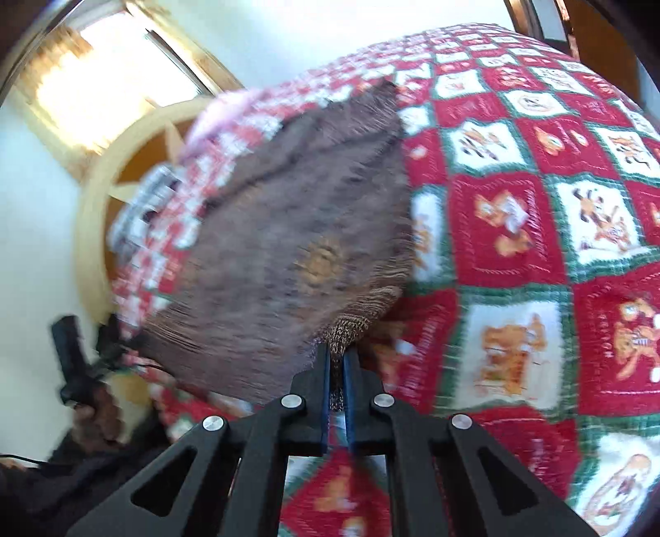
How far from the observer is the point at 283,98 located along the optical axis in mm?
855

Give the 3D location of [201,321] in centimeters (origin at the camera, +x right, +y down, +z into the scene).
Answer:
(-16.9, 4.7, 29.5)

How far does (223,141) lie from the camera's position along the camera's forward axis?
968 millimetres

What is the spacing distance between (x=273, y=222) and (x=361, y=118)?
0.209m

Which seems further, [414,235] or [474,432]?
[414,235]

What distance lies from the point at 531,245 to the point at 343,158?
0.775 ft

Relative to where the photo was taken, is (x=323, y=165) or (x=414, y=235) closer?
(x=414, y=235)

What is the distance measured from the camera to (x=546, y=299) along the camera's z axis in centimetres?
11.6

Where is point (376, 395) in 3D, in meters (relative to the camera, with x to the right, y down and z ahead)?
(0.015, 0.038, 0.080)

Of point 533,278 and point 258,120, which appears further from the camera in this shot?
point 258,120

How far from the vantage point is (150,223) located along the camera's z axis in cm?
86.6

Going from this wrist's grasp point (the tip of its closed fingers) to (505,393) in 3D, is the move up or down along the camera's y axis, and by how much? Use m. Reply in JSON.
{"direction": "down", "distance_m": 0.026}

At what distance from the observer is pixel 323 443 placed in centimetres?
6.6

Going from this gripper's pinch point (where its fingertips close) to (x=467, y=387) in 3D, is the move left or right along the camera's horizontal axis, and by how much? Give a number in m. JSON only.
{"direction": "right", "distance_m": 0.078}

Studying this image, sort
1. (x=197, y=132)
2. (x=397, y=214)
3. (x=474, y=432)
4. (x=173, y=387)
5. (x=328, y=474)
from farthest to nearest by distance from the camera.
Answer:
(x=197, y=132) → (x=173, y=387) → (x=397, y=214) → (x=328, y=474) → (x=474, y=432)

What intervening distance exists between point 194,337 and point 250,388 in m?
0.127

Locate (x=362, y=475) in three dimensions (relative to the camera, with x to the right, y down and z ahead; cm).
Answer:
(2.1, 13.7, 14.3)

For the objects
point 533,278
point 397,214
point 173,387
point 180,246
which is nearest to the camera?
point 533,278

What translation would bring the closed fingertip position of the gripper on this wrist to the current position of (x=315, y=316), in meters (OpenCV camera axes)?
(-0.016, -0.010, 0.080)

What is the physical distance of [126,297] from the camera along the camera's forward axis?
0.606m

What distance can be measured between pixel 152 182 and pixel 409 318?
51.66 inches

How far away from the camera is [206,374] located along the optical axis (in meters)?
0.248

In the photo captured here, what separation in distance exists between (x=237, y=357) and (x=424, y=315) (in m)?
0.183

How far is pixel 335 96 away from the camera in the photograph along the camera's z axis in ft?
1.596

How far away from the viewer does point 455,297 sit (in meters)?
0.155

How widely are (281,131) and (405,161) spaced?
37.1 centimetres

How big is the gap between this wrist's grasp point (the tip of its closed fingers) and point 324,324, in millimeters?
72
